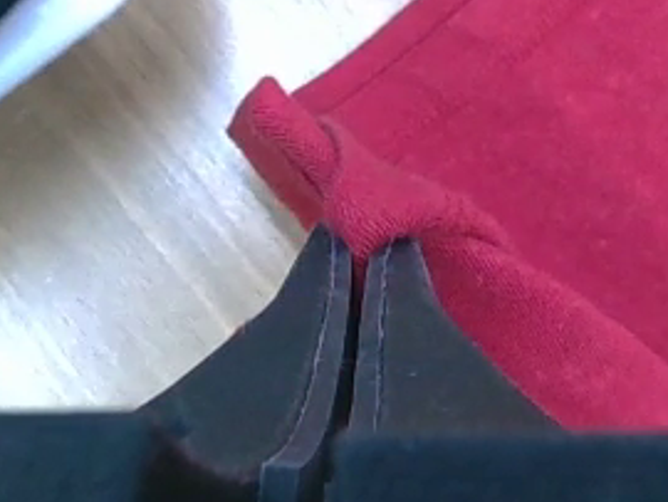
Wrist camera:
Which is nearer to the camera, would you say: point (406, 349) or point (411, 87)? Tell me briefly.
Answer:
Point (406, 349), by the look of it.
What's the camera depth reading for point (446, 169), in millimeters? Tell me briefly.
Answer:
Somewhere near 296 mm.
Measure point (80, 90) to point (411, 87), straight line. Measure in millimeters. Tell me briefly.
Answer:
~101 mm
